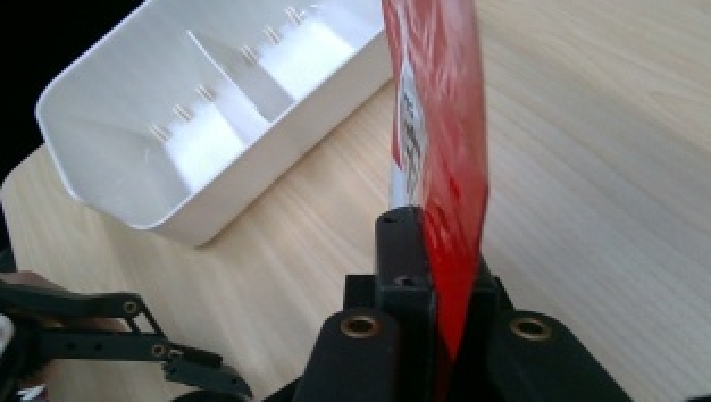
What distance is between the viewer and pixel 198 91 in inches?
16.50

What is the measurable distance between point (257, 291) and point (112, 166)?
6.34 inches

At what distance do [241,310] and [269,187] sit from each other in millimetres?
91

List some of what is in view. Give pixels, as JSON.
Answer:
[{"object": "red film", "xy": [439, 96]}]

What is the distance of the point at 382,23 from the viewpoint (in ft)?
1.28

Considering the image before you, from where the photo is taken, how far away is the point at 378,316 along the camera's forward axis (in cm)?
7.4

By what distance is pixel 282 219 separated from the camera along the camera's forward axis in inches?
13.42

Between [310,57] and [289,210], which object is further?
[310,57]

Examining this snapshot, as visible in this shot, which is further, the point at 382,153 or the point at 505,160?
the point at 382,153

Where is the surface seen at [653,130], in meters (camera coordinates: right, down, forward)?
(0.166, -0.039, 0.270)

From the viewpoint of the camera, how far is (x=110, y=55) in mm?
364

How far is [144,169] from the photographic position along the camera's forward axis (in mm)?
406

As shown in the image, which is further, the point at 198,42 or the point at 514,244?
the point at 198,42

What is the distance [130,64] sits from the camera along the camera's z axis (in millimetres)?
375

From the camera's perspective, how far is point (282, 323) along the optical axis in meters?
0.30

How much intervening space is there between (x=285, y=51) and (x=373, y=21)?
80 millimetres

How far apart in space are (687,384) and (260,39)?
1.244 ft

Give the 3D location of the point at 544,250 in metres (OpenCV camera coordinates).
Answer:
(0.101, 0.027, 0.262)
